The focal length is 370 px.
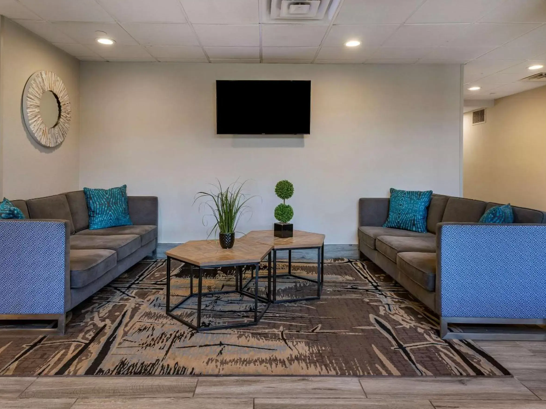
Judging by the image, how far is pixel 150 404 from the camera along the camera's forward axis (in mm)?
1791

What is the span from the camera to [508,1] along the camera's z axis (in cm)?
321

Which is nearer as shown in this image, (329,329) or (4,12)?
(329,329)

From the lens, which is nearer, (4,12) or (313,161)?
(4,12)

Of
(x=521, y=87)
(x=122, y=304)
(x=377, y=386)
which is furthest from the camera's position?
(x=521, y=87)

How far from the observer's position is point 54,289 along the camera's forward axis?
2.52 m

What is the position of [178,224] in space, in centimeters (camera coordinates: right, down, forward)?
(-132, 27, 509)

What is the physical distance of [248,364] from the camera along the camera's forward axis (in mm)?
2206

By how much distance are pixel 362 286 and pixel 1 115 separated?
12.7 ft

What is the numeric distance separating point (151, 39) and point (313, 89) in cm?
220

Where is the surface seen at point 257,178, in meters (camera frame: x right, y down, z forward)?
(-0.22, -0.37, 5.10)

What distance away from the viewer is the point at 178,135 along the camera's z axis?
16.5 feet

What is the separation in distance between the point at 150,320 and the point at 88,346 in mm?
524

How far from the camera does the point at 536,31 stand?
3.92 m

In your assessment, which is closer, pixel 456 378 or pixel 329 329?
pixel 456 378

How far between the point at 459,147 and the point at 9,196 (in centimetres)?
547

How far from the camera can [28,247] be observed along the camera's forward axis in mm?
2473

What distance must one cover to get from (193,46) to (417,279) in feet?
11.4

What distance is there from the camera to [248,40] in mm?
4095

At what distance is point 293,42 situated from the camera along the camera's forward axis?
4178mm

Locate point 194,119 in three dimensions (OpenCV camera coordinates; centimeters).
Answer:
(-108, -118, 503)

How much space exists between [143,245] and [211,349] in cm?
227

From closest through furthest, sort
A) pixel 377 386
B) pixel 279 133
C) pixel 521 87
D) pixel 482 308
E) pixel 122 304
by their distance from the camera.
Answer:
pixel 377 386
pixel 482 308
pixel 122 304
pixel 279 133
pixel 521 87
